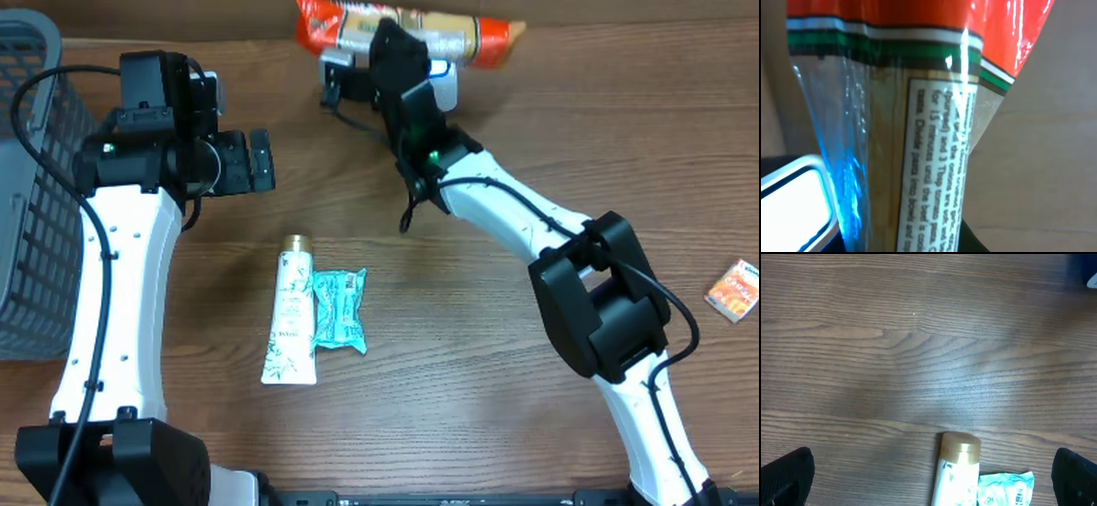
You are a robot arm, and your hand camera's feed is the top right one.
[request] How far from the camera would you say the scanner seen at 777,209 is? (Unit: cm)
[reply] 17.1 cm
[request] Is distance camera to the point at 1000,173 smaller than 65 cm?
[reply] yes
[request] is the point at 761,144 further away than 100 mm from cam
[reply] yes
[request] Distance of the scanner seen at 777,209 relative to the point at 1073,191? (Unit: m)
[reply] 0.287 m
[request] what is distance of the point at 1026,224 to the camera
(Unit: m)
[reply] 0.274 m
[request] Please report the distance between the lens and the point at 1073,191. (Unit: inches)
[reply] 10.0 in
